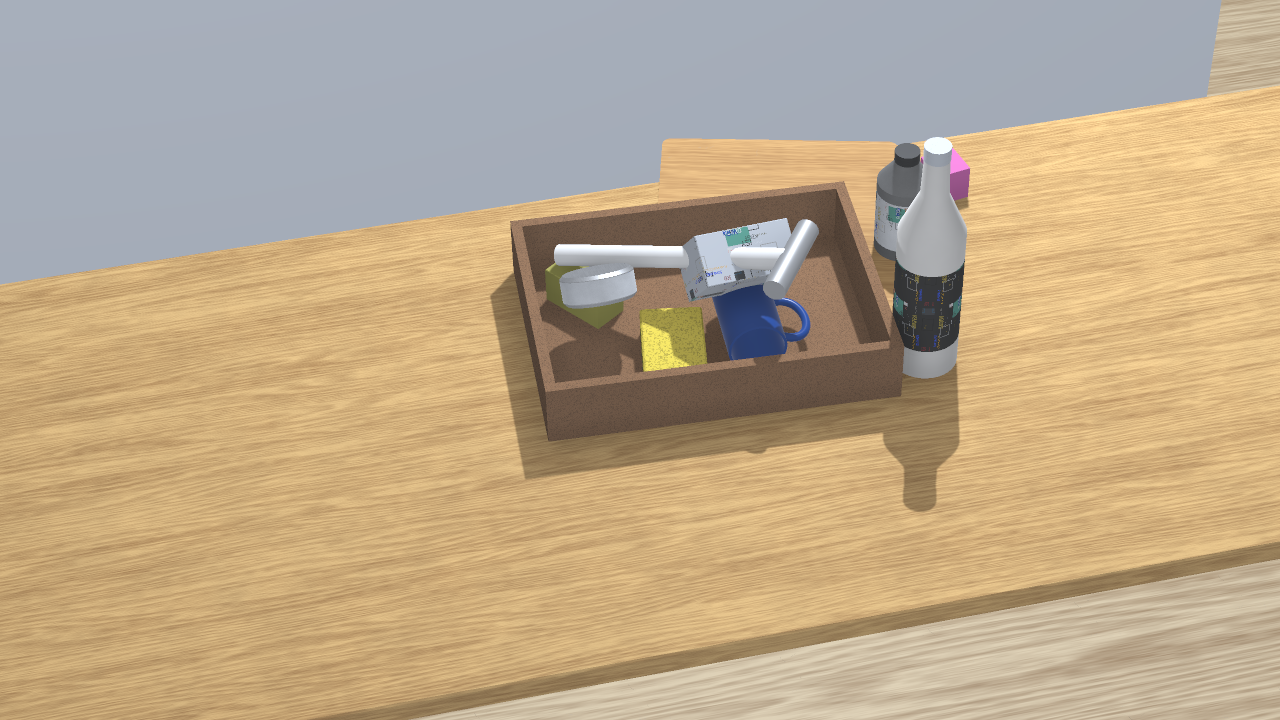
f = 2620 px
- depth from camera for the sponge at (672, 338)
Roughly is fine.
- 3.0 m.
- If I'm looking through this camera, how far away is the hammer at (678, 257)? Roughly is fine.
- 3.0 m.
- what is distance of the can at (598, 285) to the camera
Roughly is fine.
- 2.9 m.
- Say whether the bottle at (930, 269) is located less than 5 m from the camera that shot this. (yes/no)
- Yes.
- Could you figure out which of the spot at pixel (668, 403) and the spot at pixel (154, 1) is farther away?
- The spot at pixel (154, 1).
